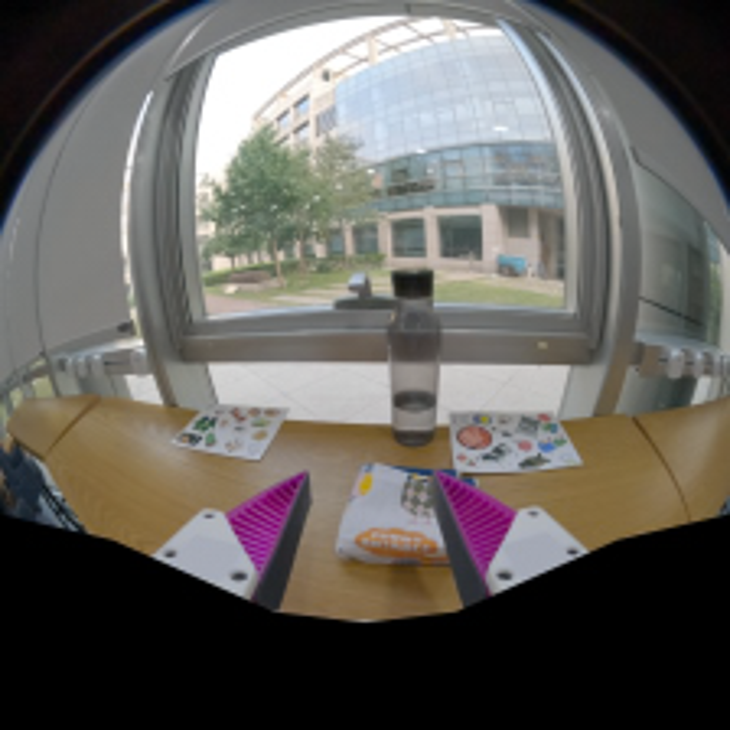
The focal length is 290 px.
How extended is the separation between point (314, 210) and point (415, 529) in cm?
52.0

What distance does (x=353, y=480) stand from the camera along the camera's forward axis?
359mm

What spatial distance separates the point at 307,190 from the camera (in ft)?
1.488

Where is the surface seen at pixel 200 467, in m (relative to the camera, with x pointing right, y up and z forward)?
(-0.264, -0.165, 0.377)

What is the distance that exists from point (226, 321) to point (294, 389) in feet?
7.172

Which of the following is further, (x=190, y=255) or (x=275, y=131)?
(x=190, y=255)

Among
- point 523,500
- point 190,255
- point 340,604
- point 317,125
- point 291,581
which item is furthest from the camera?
point 190,255

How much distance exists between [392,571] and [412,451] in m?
0.197

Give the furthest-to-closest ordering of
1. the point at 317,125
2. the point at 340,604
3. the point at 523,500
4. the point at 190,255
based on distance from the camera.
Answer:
the point at 190,255 > the point at 317,125 > the point at 523,500 > the point at 340,604

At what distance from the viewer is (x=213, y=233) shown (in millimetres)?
516

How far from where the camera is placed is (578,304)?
1.345 ft

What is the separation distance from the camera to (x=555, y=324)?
1.398 ft

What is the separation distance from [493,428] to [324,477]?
27.7 centimetres

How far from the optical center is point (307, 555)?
0.252 m

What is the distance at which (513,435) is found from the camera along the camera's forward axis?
0.404 metres

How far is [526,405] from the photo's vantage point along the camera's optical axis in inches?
79.95

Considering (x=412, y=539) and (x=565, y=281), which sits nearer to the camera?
(x=412, y=539)

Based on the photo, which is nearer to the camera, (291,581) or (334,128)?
(291,581)

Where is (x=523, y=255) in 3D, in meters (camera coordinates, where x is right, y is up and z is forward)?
(0.283, 0.195, 0.429)

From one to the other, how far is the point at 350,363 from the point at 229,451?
0.866ft

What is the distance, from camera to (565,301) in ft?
1.444

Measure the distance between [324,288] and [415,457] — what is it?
342mm

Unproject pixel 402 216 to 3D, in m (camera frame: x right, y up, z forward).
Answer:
(0.064, 0.256, 0.447)
